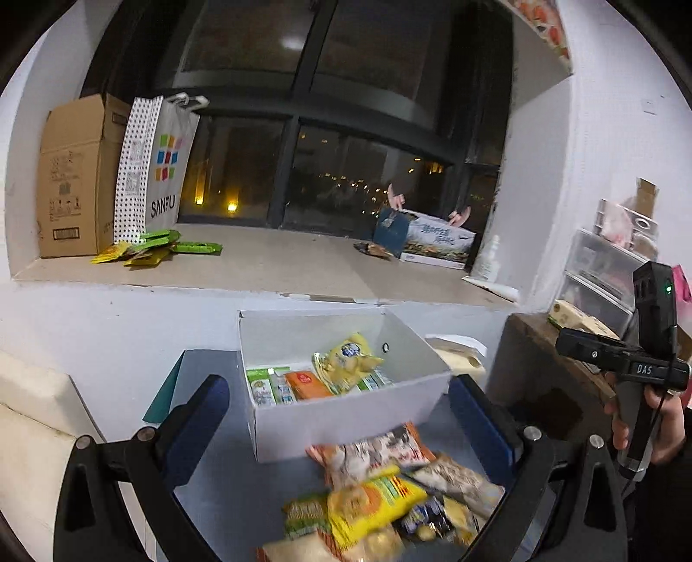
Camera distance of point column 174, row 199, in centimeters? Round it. ~72 centimeters
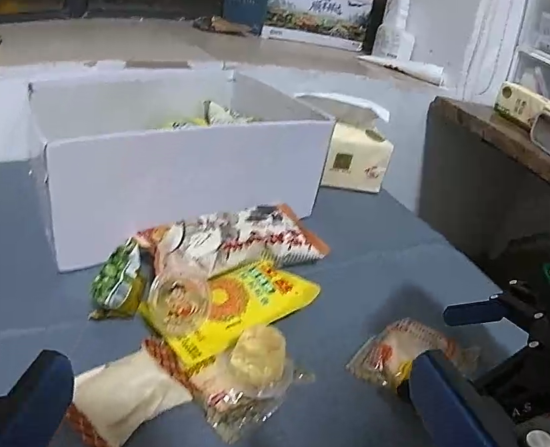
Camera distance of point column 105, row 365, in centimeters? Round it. ~24 centimeters
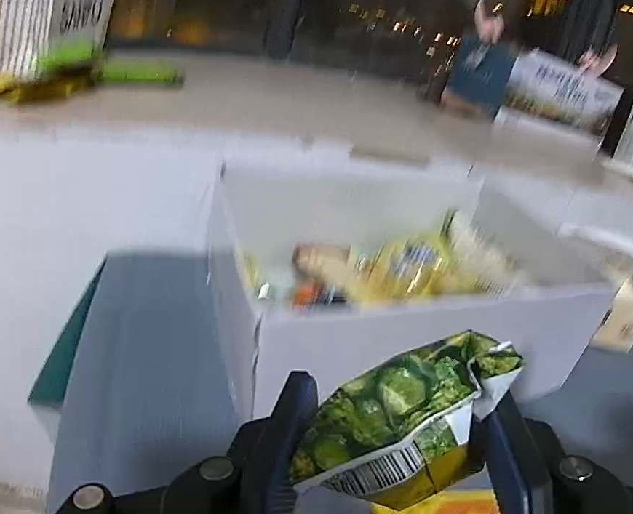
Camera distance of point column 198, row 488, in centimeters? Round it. ~7 centimeters
